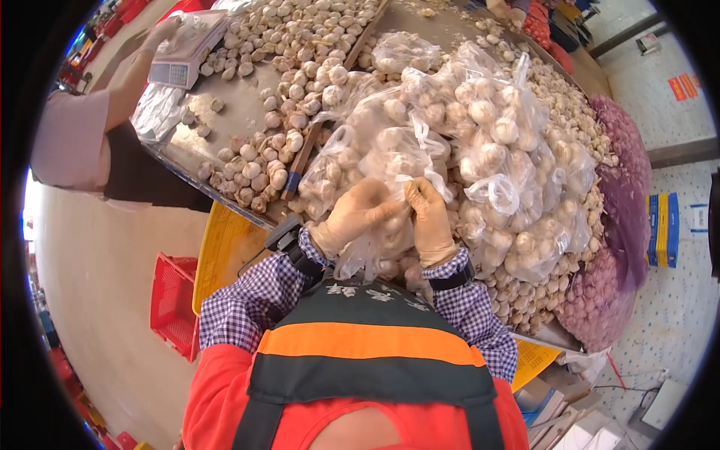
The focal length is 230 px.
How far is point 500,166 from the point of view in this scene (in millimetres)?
359

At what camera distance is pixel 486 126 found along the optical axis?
37.3cm

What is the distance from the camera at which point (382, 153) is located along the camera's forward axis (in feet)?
1.407

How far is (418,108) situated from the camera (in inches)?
15.46

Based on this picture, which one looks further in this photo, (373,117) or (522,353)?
(522,353)

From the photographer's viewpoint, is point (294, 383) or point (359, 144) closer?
point (294, 383)

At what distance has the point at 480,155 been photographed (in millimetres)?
362

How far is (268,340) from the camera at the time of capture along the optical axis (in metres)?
0.205

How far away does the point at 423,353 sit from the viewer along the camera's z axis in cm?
20.6

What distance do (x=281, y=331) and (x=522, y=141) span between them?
1.570ft

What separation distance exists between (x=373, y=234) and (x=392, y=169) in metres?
0.123

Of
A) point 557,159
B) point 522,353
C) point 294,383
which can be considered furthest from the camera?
point 522,353

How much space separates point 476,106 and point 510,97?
0.234 ft

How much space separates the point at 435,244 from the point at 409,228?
79 millimetres

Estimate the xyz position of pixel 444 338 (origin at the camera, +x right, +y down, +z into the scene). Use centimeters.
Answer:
(7.5, 12.7, 22.9)

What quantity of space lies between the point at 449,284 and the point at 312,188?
332 millimetres

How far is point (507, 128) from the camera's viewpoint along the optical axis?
1.113ft

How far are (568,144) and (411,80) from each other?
0.377 metres

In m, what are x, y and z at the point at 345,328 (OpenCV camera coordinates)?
(-0.033, 0.108, 0.223)

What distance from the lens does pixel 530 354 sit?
86.1cm

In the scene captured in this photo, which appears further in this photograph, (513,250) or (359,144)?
(359,144)

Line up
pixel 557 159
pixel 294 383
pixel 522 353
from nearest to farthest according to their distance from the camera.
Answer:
pixel 294 383, pixel 557 159, pixel 522 353

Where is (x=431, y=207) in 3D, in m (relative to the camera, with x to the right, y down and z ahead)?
(0.079, -0.025, 0.330)
